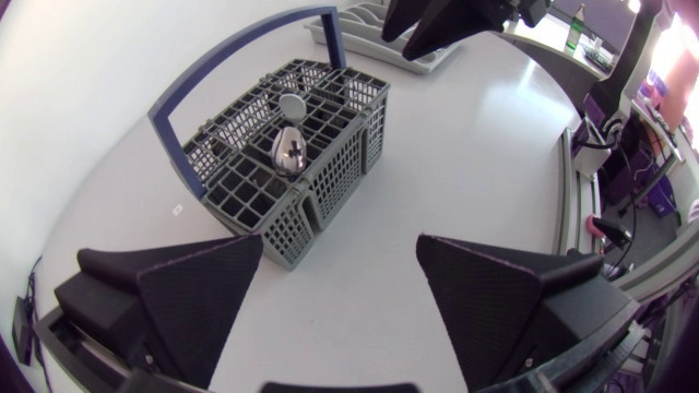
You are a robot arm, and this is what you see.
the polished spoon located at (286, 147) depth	18.8 centimetres
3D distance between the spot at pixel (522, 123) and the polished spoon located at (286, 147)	45.6 centimetres
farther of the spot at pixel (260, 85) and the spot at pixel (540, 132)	The spot at pixel (540, 132)
